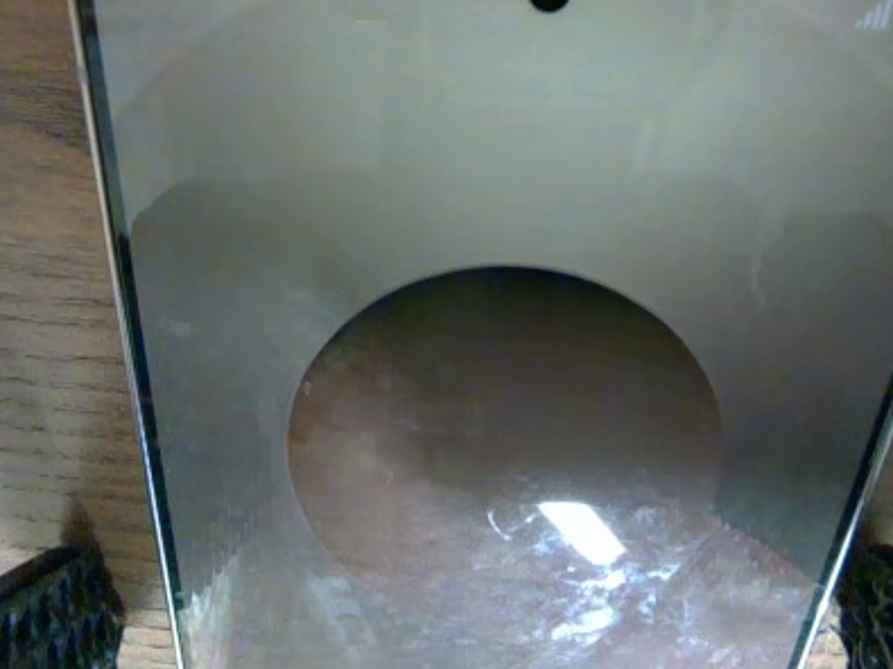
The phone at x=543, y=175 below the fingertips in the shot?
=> no
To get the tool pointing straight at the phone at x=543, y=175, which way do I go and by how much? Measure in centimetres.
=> 0.8 cm right; 5.5 cm up
